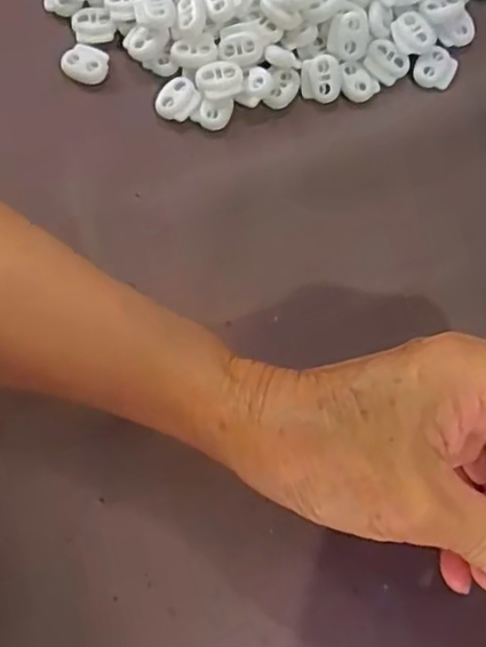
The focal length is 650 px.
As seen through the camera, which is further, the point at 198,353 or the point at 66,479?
the point at 66,479

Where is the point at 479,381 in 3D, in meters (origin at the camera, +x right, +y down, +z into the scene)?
(0.076, 0.019, 0.209)

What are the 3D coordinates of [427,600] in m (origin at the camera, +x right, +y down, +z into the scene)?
(0.073, 0.109, 0.262)

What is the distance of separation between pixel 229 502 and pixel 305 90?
0.630 ft

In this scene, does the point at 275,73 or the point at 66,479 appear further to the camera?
the point at 275,73

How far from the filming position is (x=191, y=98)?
0.31 metres

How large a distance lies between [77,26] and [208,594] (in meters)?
0.27

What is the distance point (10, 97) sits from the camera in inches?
12.67

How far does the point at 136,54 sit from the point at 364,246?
5.67 inches

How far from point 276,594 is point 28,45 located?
28.1 centimetres

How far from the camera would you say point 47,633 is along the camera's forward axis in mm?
269

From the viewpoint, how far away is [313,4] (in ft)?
0.99

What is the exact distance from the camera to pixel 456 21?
311mm

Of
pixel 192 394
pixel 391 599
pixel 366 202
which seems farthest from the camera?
pixel 366 202

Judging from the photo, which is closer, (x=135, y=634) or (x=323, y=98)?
(x=135, y=634)

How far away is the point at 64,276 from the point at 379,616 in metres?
0.18

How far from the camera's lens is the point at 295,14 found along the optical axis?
30.0 centimetres

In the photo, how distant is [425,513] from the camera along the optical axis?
20.6 cm

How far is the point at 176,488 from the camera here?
274 mm

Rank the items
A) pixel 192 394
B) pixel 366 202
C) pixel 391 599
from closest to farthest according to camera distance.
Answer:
1. pixel 192 394
2. pixel 391 599
3. pixel 366 202

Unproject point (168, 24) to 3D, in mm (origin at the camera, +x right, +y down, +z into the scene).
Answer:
(-35, -141, 303)

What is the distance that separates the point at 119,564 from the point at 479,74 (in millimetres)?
277

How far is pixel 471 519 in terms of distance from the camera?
8.32 inches
